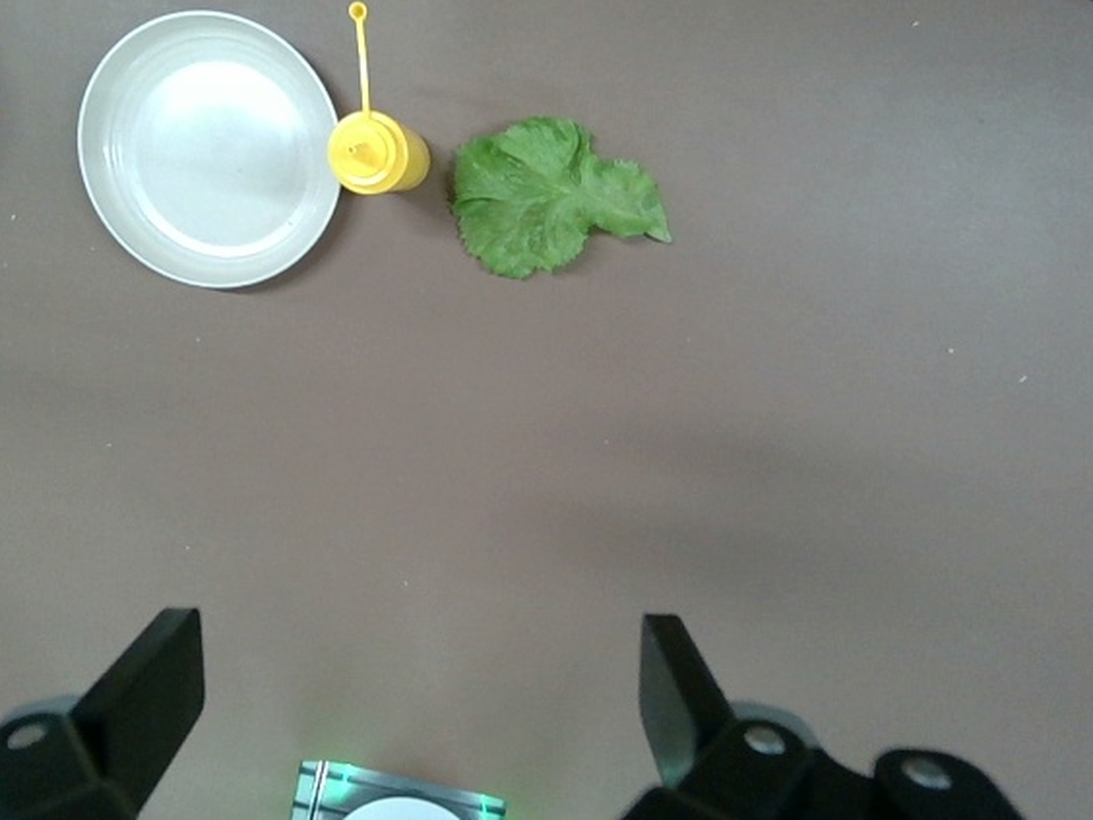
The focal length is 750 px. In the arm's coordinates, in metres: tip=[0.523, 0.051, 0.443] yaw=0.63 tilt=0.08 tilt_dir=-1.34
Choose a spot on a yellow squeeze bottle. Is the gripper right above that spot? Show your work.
Yellow squeeze bottle: pixel (376, 150)
Spot straight below the gripper: (475, 326)
Gap right in the image: about -0.051 m
Gap up in the image: about 0.125 m
Image right, in the arm's axes = (cos(yaw), sin(yaw)) = (cos(0.63), sin(0.63)) = (0.808, 0.589)
Image up, in the arm's axes = (-sin(yaw), cos(yaw)) = (-0.589, 0.808)
Move = gap right * image right + gap up * image up = -0.051 * (0.808, 0.589) + 0.125 * (-0.589, 0.808) = (-0.115, 0.071) m
Target = tip + move = (0.523, 0.051) + (-0.115, 0.071) = (0.408, 0.122) m
Length of the move = sqrt((-0.115)^2 + 0.071^2) = 0.135 m
Lined up (within 0.02 m)? 0.135 >= 0.02, so no
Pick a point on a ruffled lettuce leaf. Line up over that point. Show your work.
Ruffled lettuce leaf: pixel (547, 196)
Spot straight below the gripper: (475, 326)
Gap right in the image: about 0.056 m
Gap up in the image: about 0.100 m
Image right, in the arm's axes = (cos(yaw), sin(yaw)) = (cos(0.63), sin(0.63)) = (0.808, 0.589)
Image up, in the arm's axes = (-sin(yaw), cos(yaw)) = (-0.589, 0.808)
Move = gap right * image right + gap up * image up = 0.056 * (0.808, 0.589) + 0.100 * (-0.589, 0.808) = (-0.014, 0.114) m
Target = tip + move = (0.523, 0.051) + (-0.014, 0.114) = (0.509, 0.165) m
Length of the move = sqrt((-0.014)^2 + 0.114^2) = 0.115 m
Lined up to begin with (within 0.02 m)? 0.115 >= 0.02, so no
